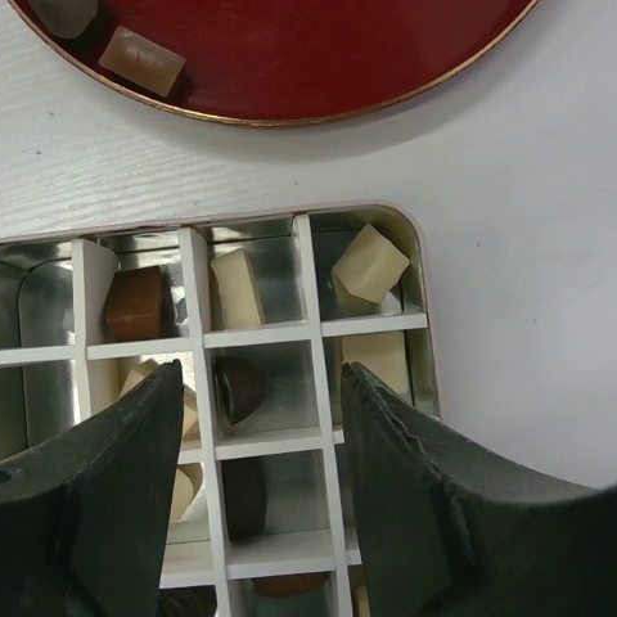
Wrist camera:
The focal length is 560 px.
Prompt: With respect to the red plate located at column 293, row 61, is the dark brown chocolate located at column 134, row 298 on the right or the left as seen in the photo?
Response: left

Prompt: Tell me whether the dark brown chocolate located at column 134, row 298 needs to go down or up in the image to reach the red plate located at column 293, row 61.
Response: up

